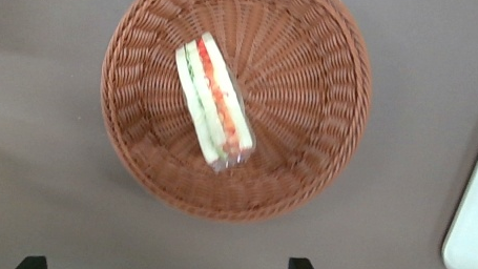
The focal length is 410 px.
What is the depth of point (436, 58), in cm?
47.9
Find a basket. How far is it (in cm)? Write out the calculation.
Pixel: (304, 33)
Edge pixels: (133, 3), (338, 171)
Span in pixels = √((338 - 133)² + (171 - 3)²) = 265 px
Real span ≈ 28.8 cm
Distance = focal length · real span / span in pixels = 410 · 28.8 / 265 = 44.6 cm
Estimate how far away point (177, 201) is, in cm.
47.5
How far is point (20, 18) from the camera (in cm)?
48.9
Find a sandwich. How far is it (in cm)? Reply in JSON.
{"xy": [213, 107], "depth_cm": 39.9}
